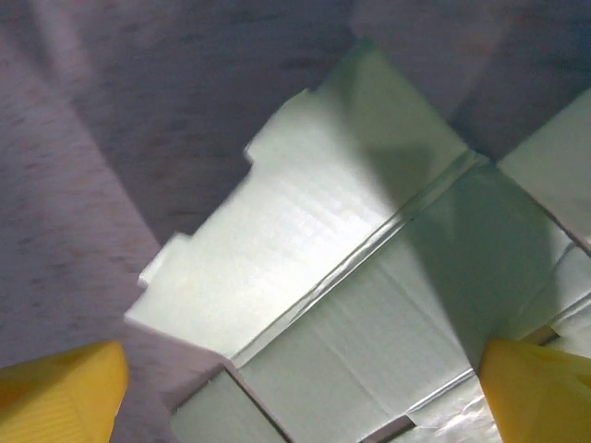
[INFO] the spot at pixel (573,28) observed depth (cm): 7.9
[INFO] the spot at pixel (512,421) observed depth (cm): 8.0
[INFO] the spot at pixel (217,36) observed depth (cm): 10.6
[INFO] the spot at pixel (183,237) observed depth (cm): 12.1
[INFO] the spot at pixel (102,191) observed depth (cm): 13.0
